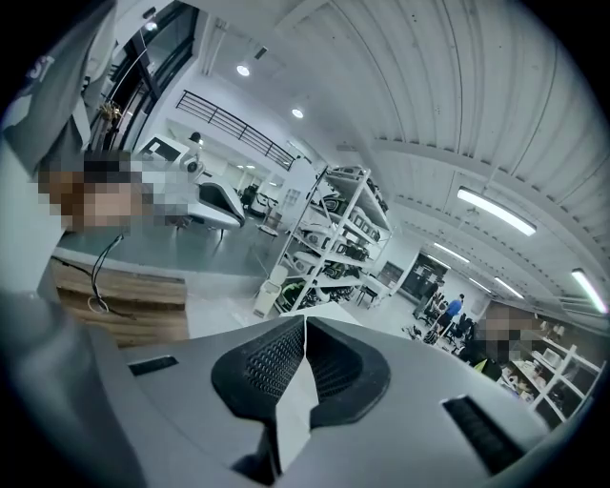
**Question:** Depth estimate for the surface at (319, 232), please. Use feet. Answer in a sentence.
**Answer:** The depth is 5.1 feet.

**Question:** How do the surface at (416, 298) and the surface at (247, 280) compare, which is closer to the camera? Answer in a sentence.
**Answer:** The surface at (247, 280) is nearer the lens.

**Question:** Where along the depth axis is the surface at (222, 250), counting from the camera? Use feet. Tell me briefly.
**Answer:** 6.7 feet.

**Question:** For my depth test, please say which of the surface at (237, 156) and the surface at (372, 184) is the farther object. Answer in a sentence.
**Answer:** The more distant is the surface at (237, 156).

**Question:** What's the camera's distance to the surface at (339, 243)? Use feet. Tell me briefly.
**Answer:** Looks like 5.9 feet.

